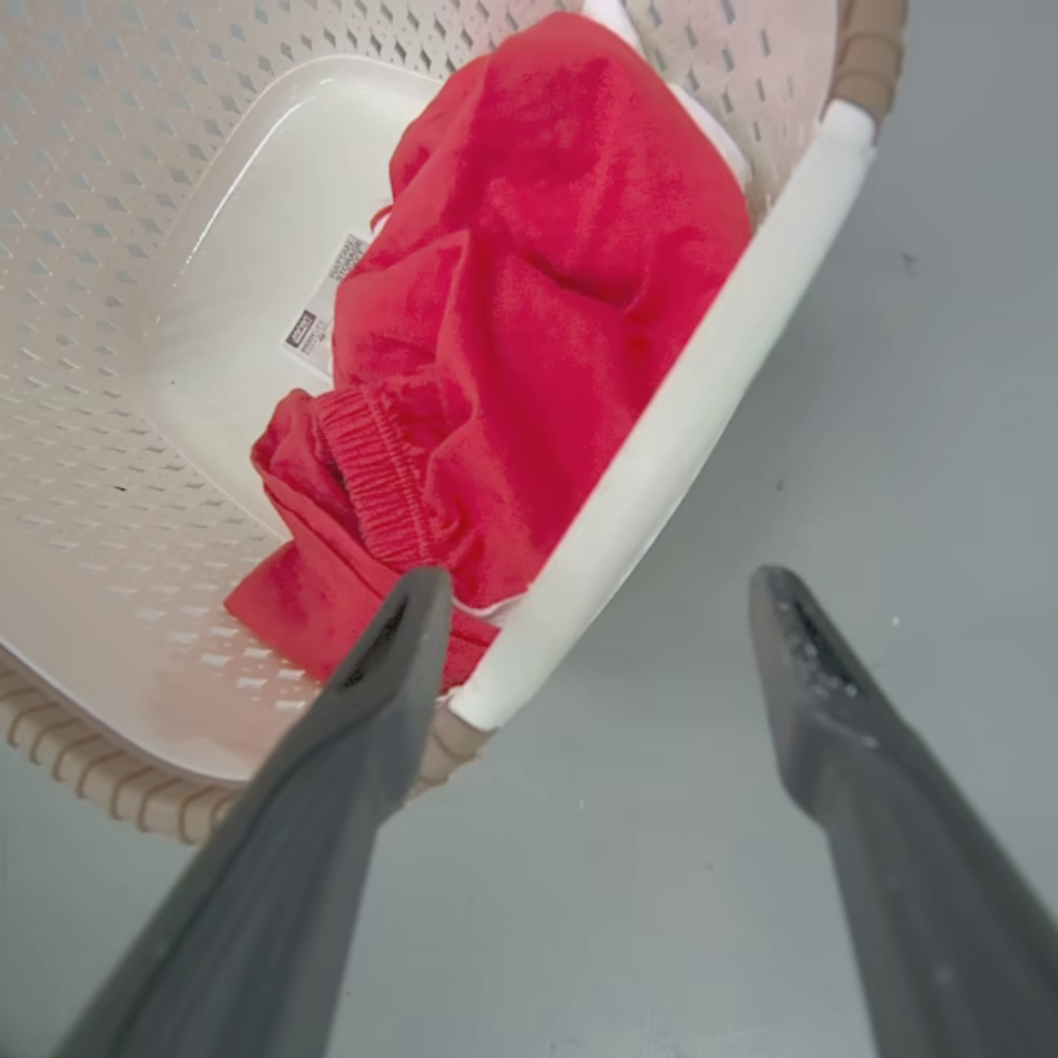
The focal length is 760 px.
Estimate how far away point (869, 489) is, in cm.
26.7
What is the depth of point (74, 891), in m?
0.32
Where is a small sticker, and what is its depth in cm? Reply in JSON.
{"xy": [306, 343], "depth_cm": 32.0}
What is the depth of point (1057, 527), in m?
0.25
